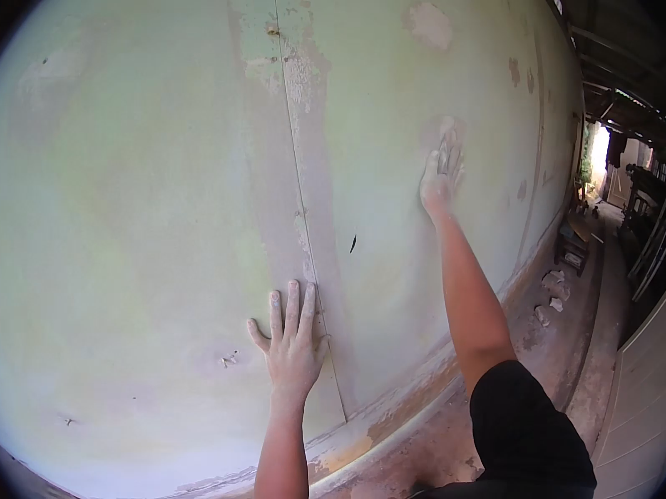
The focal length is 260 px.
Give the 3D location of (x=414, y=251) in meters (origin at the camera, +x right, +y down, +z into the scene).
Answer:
(0.166, 0.004, 0.507)

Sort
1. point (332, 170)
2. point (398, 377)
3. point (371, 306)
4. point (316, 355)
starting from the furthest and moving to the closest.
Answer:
point (398, 377) → point (371, 306) → point (316, 355) → point (332, 170)

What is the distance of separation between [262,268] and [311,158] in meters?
0.159

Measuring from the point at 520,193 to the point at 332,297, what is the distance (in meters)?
0.926

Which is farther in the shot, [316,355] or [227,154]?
[316,355]

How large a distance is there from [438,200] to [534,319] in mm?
2206

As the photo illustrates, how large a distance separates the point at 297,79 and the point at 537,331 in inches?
94.19

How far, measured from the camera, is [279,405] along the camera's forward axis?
332 millimetres

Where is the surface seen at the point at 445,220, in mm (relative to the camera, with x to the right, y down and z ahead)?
(187, -49, 397)

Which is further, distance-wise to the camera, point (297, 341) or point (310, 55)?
point (297, 341)

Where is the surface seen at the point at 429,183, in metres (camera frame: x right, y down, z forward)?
(0.165, -0.115, 0.408)

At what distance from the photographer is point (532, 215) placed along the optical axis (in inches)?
42.33

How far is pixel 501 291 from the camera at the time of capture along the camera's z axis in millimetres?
1194

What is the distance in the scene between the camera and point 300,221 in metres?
0.340

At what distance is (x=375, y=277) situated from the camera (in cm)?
47.5

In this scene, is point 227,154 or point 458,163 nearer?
point 227,154

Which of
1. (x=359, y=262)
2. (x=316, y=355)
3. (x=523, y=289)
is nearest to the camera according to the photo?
(x=316, y=355)

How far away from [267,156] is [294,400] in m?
0.340

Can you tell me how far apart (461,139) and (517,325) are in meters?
1.988

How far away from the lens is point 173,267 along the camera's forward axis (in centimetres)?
26.3

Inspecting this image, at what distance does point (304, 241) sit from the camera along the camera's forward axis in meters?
0.355

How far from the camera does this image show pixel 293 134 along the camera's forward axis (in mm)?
285

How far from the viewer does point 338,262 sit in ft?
1.342
